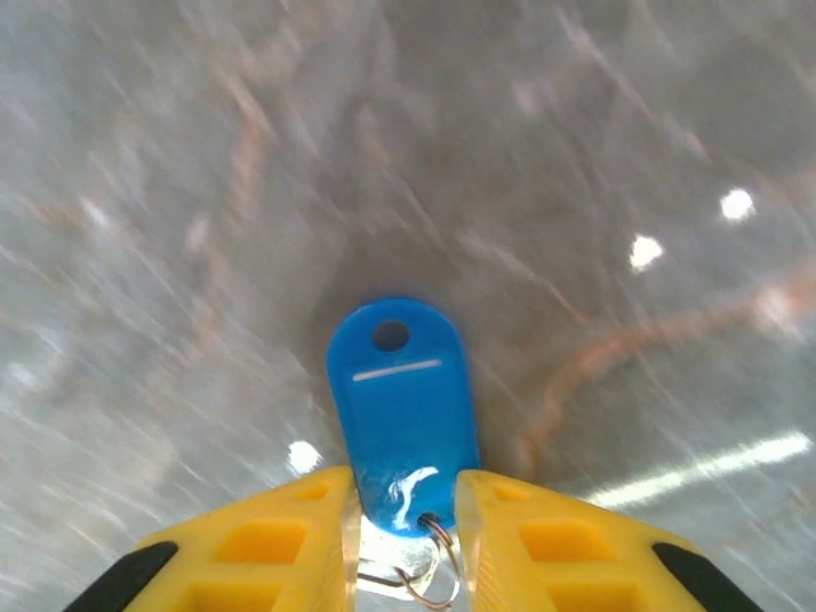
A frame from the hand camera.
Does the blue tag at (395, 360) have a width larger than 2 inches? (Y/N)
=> N.
